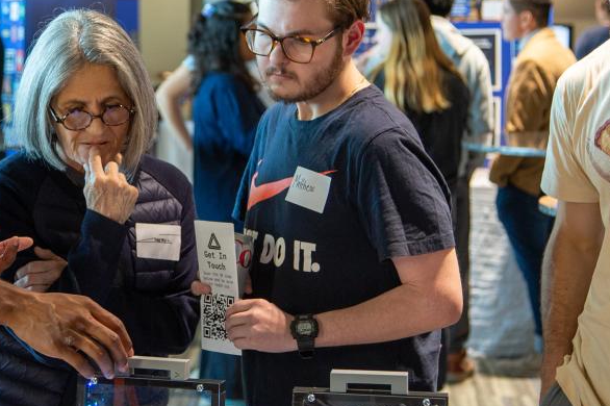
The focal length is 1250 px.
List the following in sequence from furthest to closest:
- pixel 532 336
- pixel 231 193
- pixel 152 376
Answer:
pixel 532 336 > pixel 231 193 > pixel 152 376

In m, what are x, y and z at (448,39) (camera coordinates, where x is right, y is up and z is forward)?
(0.60, 0.69, 5.26)

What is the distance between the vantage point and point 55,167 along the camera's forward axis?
198cm

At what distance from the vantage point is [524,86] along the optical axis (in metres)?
5.40

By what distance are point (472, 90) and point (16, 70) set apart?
2945 mm

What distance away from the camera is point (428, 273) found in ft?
6.03

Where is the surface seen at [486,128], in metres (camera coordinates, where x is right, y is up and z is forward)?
(0.78, 0.32, 5.42)

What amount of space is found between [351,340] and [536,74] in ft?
12.3

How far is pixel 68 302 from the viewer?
157 centimetres

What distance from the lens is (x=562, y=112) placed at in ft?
6.88

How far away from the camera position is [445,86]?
4801 millimetres

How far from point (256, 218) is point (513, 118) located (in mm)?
3582

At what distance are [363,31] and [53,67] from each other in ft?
1.64

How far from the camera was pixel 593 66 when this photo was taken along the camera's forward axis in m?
2.06

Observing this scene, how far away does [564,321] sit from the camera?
84.4 inches

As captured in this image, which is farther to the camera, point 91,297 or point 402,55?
point 402,55

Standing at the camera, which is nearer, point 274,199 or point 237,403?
point 274,199

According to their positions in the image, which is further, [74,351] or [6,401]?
[6,401]

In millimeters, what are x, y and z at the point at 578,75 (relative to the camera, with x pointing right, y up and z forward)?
(448, 210, 2083)

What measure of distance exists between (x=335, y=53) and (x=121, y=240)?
1.43 feet

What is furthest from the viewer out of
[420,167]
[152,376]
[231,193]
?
[231,193]

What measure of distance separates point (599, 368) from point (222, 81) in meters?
2.79

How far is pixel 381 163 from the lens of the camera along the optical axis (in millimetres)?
1834
